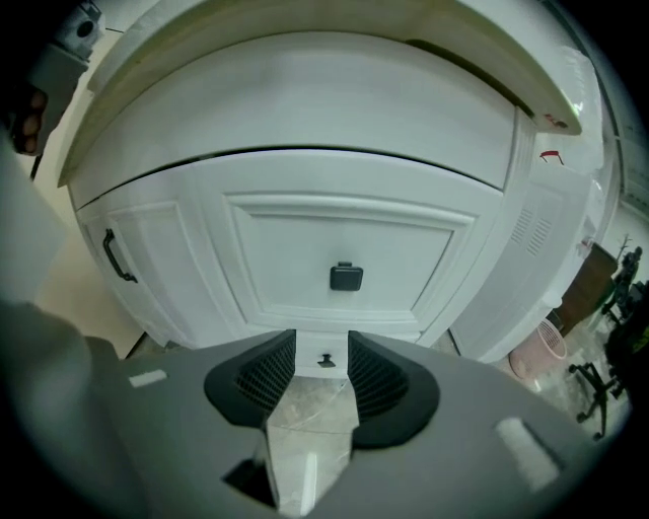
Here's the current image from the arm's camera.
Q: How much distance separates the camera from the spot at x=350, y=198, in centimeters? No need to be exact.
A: Close to 13cm.
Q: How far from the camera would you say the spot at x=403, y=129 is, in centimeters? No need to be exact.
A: Its depth is about 9cm.
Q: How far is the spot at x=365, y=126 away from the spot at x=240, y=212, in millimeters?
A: Roughly 136mm.
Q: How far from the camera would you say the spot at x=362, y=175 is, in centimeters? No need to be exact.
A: Roughly 12cm from the viewpoint.
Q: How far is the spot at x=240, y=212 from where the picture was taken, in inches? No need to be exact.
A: 6in, roughly.
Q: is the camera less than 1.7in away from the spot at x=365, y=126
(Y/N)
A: N.
